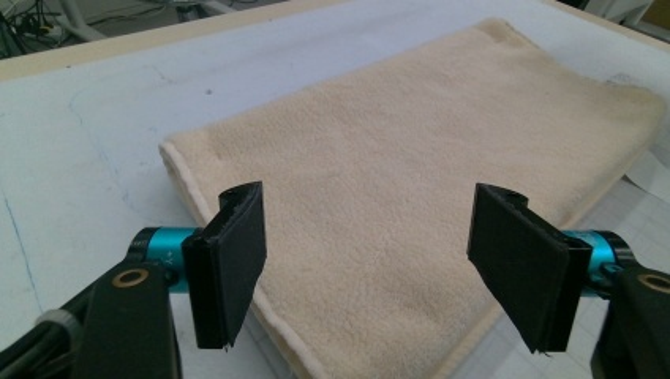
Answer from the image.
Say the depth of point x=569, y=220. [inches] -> 8 inches
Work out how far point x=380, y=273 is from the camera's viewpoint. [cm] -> 16 centimetres
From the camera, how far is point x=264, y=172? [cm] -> 20 centimetres
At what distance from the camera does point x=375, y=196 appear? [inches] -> 8 inches
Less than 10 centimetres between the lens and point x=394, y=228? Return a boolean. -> false
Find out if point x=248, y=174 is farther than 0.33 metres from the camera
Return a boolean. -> false
